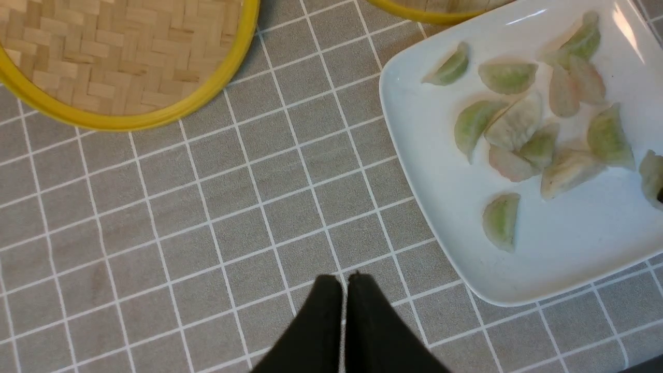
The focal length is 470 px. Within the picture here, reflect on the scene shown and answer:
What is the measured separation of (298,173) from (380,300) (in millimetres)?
319

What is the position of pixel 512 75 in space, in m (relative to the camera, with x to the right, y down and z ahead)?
(0.152, -0.099, 0.399)

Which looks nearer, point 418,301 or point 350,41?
point 418,301

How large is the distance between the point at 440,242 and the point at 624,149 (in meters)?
0.16

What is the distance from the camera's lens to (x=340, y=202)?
40.6 centimetres

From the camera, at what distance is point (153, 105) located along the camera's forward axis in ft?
1.40

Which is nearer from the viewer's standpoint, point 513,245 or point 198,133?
point 513,245

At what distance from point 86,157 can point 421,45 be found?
12.50 inches

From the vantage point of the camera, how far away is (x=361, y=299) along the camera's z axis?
0.325ft

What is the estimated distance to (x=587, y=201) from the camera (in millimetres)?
386

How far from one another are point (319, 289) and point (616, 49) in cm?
41.5

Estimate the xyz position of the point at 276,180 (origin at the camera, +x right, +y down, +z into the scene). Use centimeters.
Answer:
(-5.0, -1.1, 41.4)

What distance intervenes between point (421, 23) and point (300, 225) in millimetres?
215

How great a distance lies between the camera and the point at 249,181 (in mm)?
415

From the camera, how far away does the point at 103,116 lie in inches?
16.74

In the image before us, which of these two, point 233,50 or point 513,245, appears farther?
point 233,50

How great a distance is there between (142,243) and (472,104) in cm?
31.0

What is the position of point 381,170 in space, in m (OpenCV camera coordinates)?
(0.042, -0.019, 0.408)

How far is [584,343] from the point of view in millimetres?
372

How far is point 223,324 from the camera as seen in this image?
0.39m

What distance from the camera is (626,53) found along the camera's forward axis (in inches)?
15.87
